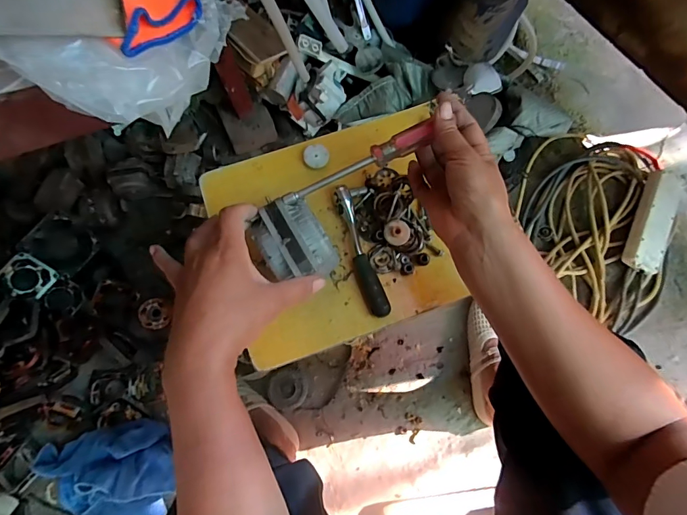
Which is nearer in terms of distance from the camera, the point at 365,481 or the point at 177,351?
the point at 177,351

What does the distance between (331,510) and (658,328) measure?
770 millimetres

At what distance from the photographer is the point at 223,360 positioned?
30.1 cm

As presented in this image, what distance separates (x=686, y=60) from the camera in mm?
789

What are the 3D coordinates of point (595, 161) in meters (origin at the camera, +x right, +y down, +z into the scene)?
(0.578, -0.221, 0.934)

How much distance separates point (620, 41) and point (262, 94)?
0.793m

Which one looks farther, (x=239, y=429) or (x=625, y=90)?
(x=625, y=90)

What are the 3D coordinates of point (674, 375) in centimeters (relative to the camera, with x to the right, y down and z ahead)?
(68.4, 24.2, 86.6)

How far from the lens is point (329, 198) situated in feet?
1.544

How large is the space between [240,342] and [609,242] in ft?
2.907

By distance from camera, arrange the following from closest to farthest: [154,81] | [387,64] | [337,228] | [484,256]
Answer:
[154,81]
[484,256]
[337,228]
[387,64]

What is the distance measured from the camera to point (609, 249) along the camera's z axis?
90.8 cm

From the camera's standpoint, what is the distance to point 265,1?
576 millimetres

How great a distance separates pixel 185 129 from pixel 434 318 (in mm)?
641

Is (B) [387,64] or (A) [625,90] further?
(A) [625,90]

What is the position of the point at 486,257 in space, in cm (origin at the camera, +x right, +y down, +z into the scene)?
(11.5, -0.1, 33.2)

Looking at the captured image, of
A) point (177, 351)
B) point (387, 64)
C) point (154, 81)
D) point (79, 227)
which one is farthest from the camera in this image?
point (387, 64)

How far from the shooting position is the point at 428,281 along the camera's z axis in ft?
1.499

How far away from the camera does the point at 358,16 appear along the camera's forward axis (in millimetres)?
899

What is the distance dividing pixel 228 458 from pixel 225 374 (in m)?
0.057

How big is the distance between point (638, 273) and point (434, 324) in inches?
17.68

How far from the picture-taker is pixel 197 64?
278 mm

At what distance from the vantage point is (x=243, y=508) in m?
0.297
